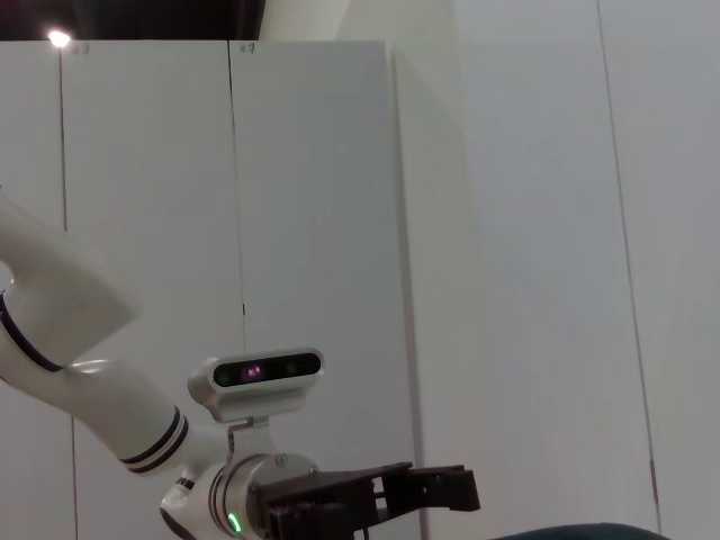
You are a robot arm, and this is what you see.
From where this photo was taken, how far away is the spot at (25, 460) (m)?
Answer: 1.338 metres
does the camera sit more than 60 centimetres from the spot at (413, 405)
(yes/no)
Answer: yes
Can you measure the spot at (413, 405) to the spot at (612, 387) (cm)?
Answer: 66.2 centimetres
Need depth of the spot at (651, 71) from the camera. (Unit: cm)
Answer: 65.4 centimetres
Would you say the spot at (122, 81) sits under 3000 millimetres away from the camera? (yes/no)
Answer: yes
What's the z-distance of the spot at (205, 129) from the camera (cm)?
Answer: 136.8 centimetres
